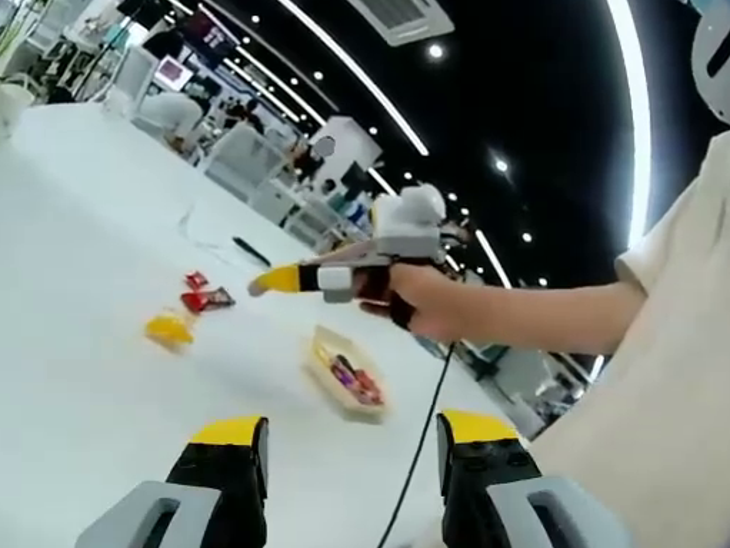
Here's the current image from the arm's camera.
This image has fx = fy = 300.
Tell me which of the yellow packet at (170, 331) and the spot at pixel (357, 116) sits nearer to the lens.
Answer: yellow packet at (170, 331)
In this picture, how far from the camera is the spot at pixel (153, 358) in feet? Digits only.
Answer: 0.8
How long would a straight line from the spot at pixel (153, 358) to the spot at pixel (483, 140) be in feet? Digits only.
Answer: 13.7
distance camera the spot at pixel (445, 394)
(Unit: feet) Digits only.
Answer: 3.2
